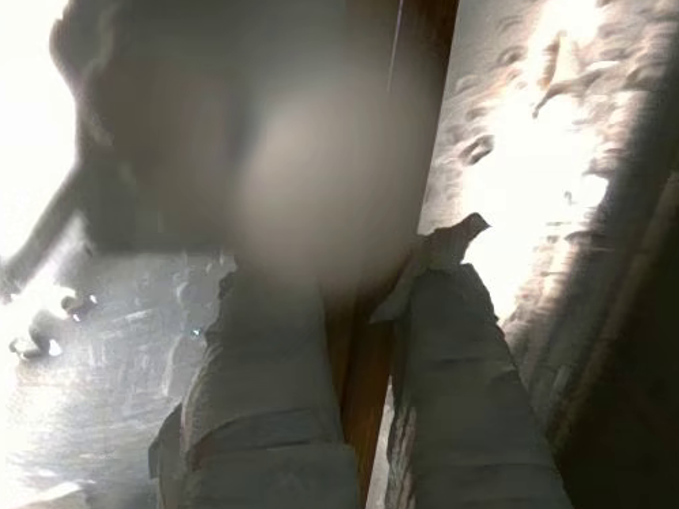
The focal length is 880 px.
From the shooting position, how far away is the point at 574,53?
0.579 ft

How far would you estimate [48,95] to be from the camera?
0.587ft

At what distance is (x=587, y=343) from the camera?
0.654 feet

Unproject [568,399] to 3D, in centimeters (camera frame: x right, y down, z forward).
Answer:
(5.2, 3.4, 20.4)

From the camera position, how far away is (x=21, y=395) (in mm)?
193

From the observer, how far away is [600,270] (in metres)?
0.194

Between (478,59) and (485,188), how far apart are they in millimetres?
26

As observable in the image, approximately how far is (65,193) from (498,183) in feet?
0.294

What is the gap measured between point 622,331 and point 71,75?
130 millimetres

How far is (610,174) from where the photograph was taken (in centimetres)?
18.9

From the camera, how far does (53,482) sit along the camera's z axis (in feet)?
0.666

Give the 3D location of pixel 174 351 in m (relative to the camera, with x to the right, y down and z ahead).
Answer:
(-0.038, 0.022, 0.196)

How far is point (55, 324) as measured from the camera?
0.621 ft

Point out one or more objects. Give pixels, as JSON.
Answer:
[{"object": "chopsticks", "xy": [396, 86]}]

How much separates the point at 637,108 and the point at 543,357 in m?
0.057
